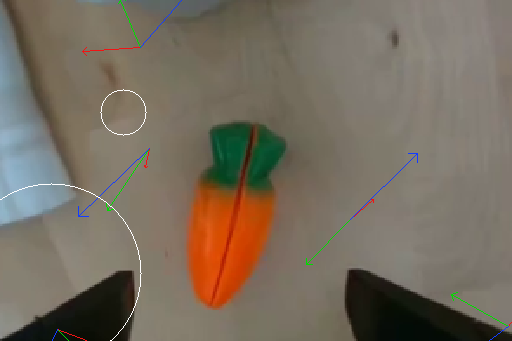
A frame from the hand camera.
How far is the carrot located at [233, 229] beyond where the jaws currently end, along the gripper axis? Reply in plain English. The approach-axis offset between the TCP and the carrot located at [233, 229] is 2.1 inches.
